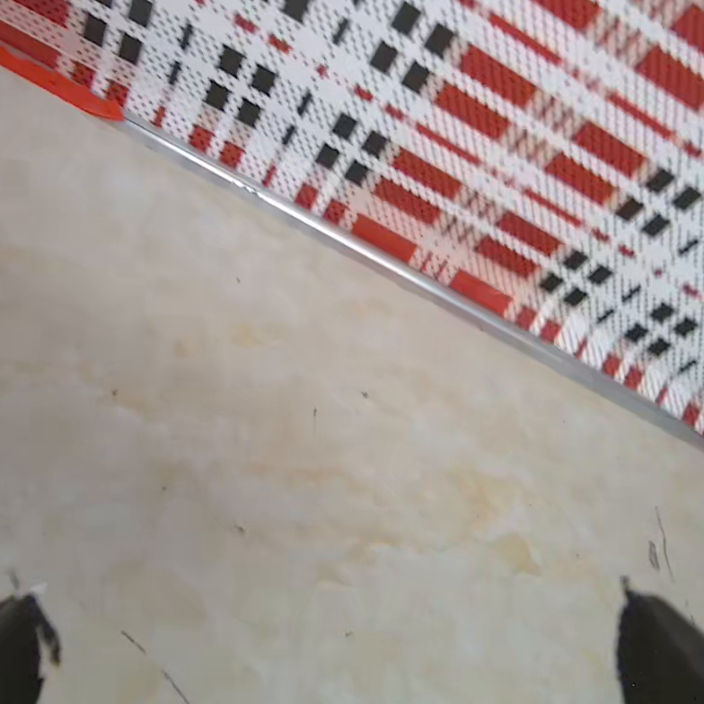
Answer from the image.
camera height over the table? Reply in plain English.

The camera is at 30.5 cm.

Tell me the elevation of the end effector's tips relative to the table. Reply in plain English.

I'd estimate 21.3 cm.

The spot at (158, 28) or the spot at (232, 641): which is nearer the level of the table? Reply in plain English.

It's the spot at (232, 641).

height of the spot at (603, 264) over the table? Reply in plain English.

It's 7.5 cm up.

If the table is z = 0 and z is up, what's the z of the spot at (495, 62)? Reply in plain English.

Its height is 17.3 cm.

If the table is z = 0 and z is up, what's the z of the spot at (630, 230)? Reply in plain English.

It's 11.7 cm up.

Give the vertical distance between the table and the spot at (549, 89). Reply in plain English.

It's 17.8 cm up.

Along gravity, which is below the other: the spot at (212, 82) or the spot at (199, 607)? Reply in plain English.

The spot at (199, 607) is lower.

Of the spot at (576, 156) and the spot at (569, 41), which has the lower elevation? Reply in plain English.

It's the spot at (576, 156).

